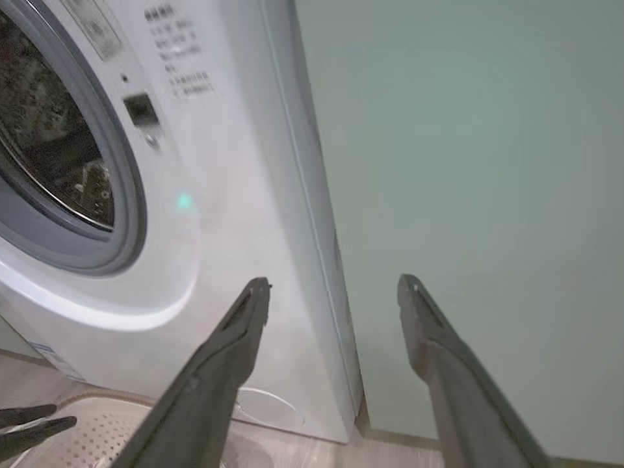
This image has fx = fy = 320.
Give me the depth of the pale green cabinet at (533, 163). Answer in cm. Digits only.
Answer: 17.0
Is the distance from the camera to the spot at (186, 211) greater than the distance to the spot at (408, 446)? Answer yes or no.
Answer: no
Compute the depth of the spot at (474, 247) in camera coordinates. Answer in cm. Digits only.
Answer: 21.0
What distance is the spot at (224, 361) from the camera at? Answer in cm. Digits only.
Answer: 7.4
If I'm looking through this camera, how far away is the spot at (322, 117)? Answer in cm. Digits only.
Answer: 19.1
Where along the depth axis is the spot at (87, 66), counting from the camera? Answer in cm. Digits only.
Answer: 24.0
So how far is the spot at (434, 371) from the spot at (186, 211)? Answer in cm. Digits only.
Answer: 26.1
What distance is the spot at (434, 371) from the camera at? Answer in cm. Digits only.
Answer: 7.5
